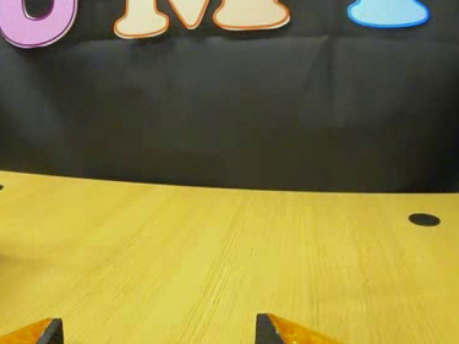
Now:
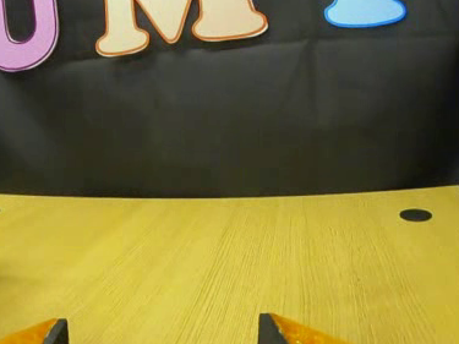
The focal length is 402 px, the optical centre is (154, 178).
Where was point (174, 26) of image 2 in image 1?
[195, 12]
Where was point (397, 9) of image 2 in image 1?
[420, 12]
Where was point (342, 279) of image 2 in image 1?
[350, 279]
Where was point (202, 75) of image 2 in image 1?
[220, 63]
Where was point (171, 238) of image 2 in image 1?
[178, 226]
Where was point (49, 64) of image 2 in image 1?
[64, 42]
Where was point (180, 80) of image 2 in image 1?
[197, 67]
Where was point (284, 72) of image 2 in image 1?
[303, 67]
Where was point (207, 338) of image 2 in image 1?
[213, 331]
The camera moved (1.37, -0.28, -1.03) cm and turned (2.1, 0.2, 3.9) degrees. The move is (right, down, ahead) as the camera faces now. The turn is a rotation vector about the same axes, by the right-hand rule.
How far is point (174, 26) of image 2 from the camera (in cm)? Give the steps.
In image 1: (195, 12)
Lens distortion: too large to triangulate
Depth ~ 74.7 cm
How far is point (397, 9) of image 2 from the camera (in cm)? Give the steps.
In image 1: (420, 12)
Lens distortion: too large to triangulate
Depth ~ 58.2 cm
